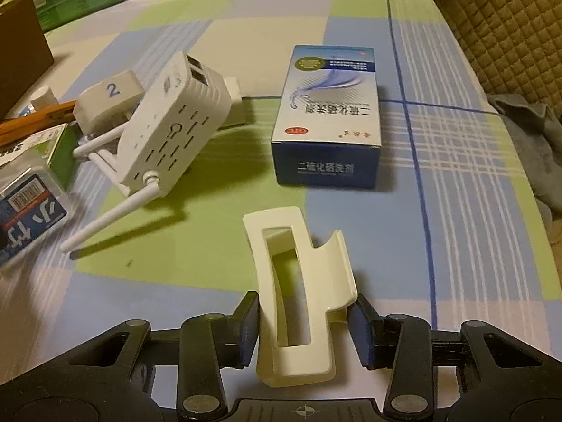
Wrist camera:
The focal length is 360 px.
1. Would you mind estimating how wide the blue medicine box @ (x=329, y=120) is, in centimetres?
The real-world width of the blue medicine box @ (x=329, y=120) is close to 6.4 cm.
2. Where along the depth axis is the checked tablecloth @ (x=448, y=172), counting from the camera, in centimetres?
From the lens, the checked tablecloth @ (x=448, y=172) is about 23.8 cm away.
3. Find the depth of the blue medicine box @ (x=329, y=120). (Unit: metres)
Seen from the camera, the blue medicine box @ (x=329, y=120) lies at a depth of 0.211 m.
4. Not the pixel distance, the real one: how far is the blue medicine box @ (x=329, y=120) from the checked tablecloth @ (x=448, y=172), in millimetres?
The estimated distance from the checked tablecloth @ (x=448, y=172) to the blue medicine box @ (x=329, y=120) is 95 mm.
